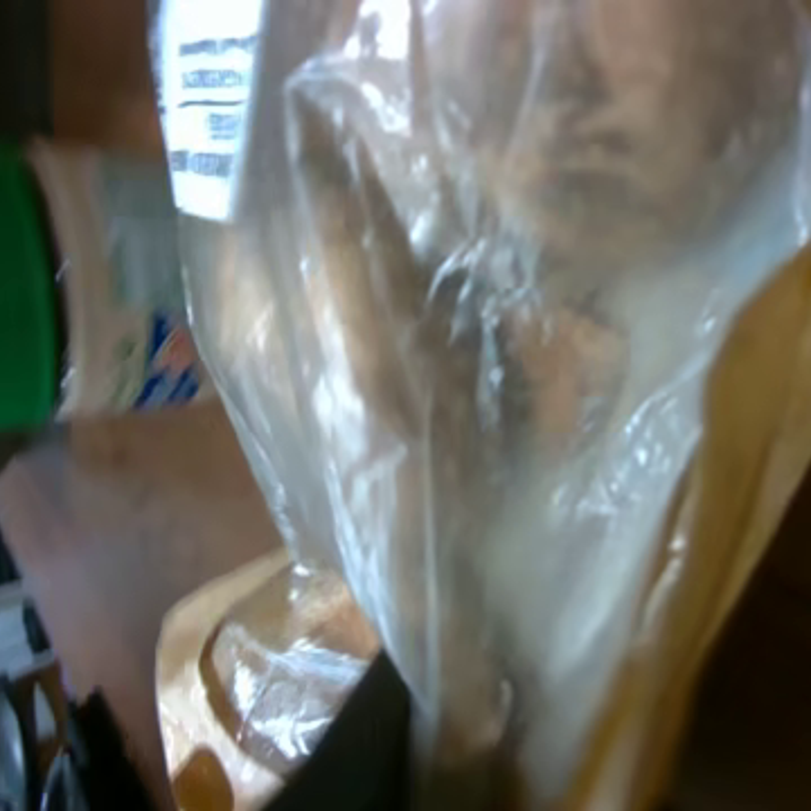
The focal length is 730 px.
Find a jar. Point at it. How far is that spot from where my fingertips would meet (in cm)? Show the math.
Where the fingertips would meet: at (478, 671), depth: about 9.5 cm
Jar: at (32, 257), depth: about 15.5 cm
Ahead = object depth - fingertip depth = 15.5 - 9.5 = 6.0 cm
Right of the fingertips: about -9.5 cm
Down from the fingertips: about -6.6 cm
Total distance = sqrt(ahead^2 + right^2 + down^2) = sqrt(6.0^2 + (-9.5)^2 + (-6.6)^2) = 13.0 cm
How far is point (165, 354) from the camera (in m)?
0.178
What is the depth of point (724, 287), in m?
0.090
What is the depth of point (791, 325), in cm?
9.0
